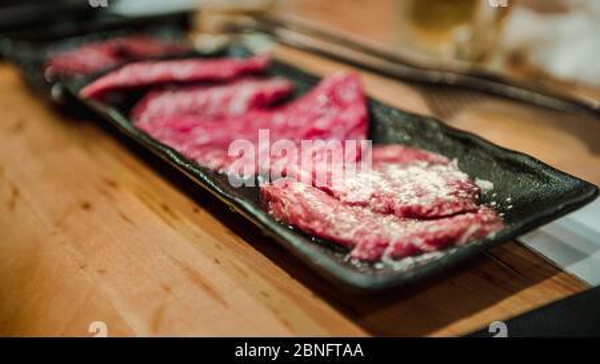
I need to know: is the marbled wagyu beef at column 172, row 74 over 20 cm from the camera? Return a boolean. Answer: True
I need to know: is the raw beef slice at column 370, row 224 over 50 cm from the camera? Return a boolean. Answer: False
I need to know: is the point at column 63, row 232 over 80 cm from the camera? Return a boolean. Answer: False
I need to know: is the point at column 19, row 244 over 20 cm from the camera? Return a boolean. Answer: True
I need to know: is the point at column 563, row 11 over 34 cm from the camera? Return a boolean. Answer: True
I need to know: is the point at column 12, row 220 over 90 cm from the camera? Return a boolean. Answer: False
